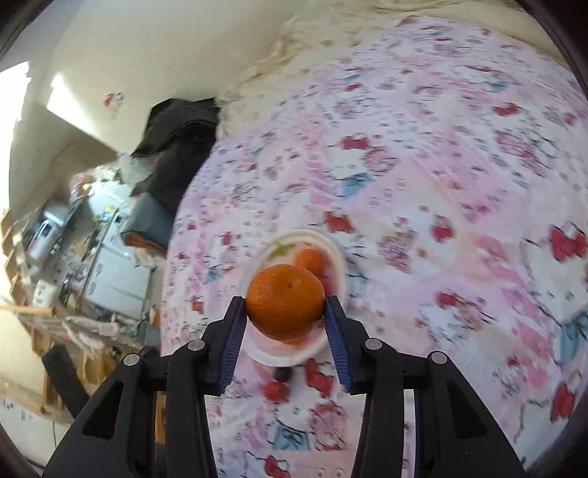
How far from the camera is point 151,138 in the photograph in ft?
3.352

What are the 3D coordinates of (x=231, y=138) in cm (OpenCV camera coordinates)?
(-21.4, -42.5, 82.2)

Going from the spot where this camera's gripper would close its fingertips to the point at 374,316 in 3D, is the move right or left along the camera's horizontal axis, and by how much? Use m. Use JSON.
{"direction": "right", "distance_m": 0.093}

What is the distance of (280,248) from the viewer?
0.359m

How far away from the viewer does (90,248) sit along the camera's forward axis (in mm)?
2069

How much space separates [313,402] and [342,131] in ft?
1.409

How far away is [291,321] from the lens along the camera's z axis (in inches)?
4.28

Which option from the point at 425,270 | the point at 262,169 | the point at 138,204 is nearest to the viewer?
the point at 425,270

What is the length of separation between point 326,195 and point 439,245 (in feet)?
0.583

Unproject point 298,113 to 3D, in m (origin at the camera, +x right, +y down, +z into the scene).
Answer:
(0.036, -0.345, 0.528)

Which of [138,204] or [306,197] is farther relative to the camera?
[138,204]

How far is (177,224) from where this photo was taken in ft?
1.907

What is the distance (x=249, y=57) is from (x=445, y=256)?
61.63 inches

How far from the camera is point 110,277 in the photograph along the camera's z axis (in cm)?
200.3

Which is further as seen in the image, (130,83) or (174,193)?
(130,83)

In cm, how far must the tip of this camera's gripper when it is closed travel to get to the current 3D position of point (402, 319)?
13.4

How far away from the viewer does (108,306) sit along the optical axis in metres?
1.834

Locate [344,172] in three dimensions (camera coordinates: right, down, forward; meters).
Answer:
(0.092, -0.112, 0.333)

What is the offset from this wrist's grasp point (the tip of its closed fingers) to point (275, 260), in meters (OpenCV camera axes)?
(-0.016, -0.011, 0.236)

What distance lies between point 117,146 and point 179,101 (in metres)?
0.746

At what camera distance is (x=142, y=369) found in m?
0.061

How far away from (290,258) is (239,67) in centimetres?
145.1

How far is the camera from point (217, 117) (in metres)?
1.143

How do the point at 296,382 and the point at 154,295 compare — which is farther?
the point at 154,295

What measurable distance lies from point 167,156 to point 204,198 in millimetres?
453

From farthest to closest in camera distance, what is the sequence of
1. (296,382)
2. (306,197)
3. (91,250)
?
(91,250) → (306,197) → (296,382)

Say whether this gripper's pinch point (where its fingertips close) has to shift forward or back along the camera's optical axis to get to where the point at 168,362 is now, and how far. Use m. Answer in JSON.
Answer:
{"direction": "back", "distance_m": 0.058}
